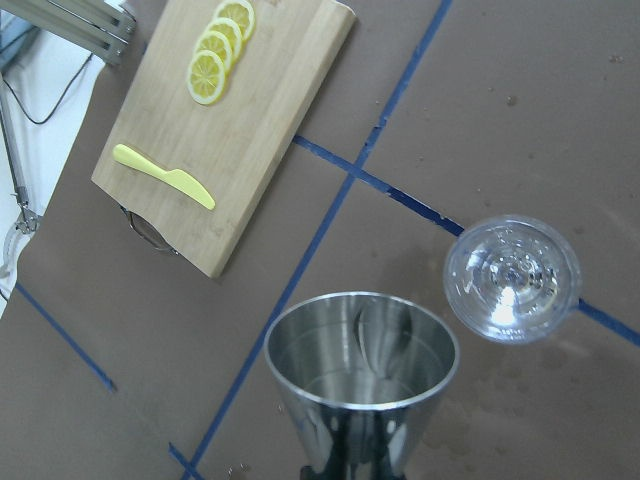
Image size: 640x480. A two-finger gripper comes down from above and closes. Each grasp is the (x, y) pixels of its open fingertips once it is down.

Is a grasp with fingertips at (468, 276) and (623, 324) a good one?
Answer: No

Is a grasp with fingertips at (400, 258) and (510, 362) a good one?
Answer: No

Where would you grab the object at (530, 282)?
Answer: [[456, 227], [568, 335]]

